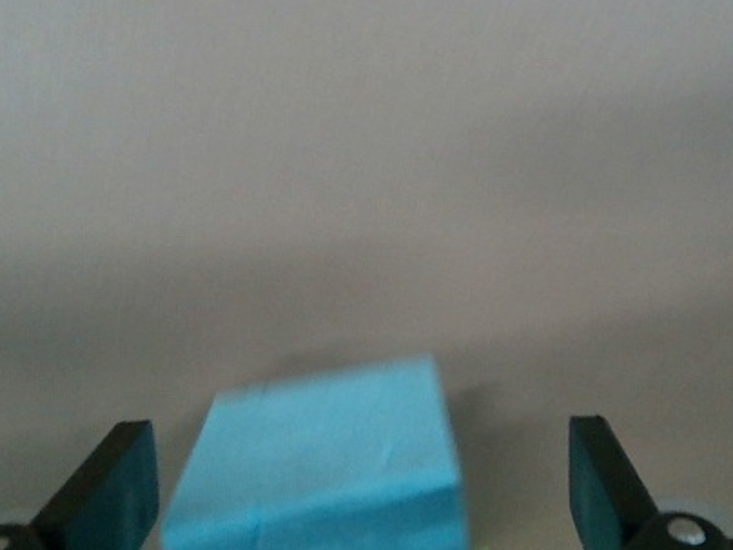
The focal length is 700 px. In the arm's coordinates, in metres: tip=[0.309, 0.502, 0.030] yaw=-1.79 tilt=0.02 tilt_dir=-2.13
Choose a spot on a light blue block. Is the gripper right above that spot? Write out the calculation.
Light blue block: pixel (318, 478)
Where the gripper would land: (366, 427)
Error right in the picture ~ -0.009 m
Error up in the picture ~ 0.003 m
Picture right, in the arm's axes = (cos(yaw), sin(yaw)) = (cos(-1.79), sin(-1.79)) = (-0.217, -0.976)
Picture up, in the arm's axes = (-sin(yaw), cos(yaw)) = (0.976, -0.217)
Move = error right * picture right + error up * picture up = -0.009 * (-0.217, -0.976) + 0.003 * (0.976, -0.217) = (0.005, 0.008) m
New position = tip + move = (0.309, 0.502) + (0.005, 0.008) = (0.314, 0.510) m
Distance to move = sqrt(0.005**2 + 0.008**2) = 0.009 m
Lined up (within 0.02 m)? 0.009 < 0.02, so yes
